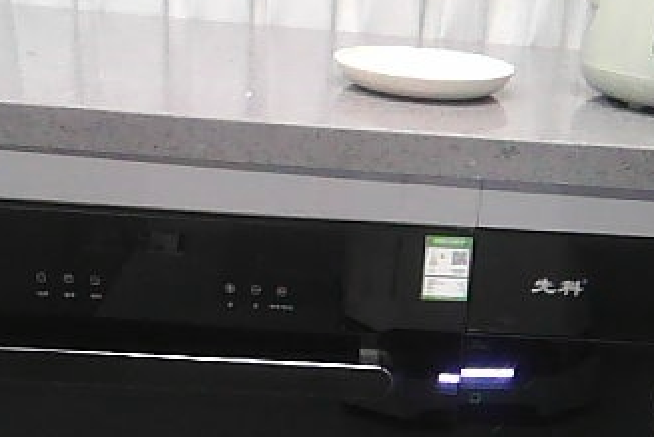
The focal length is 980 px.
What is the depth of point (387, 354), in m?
0.98
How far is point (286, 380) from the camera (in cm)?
96.2
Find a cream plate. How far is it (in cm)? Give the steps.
Position in the image: (461, 84)
Edges: (339, 66), (508, 79)
Span in pixels = √((508 − 339)² + (79 − 66)²) = 169 px
Actual span ≈ 17.6 cm
Distance = focal length × actual span / span in pixels = 980 × 17.6 / 169 = 102.1 cm
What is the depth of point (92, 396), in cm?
98.3
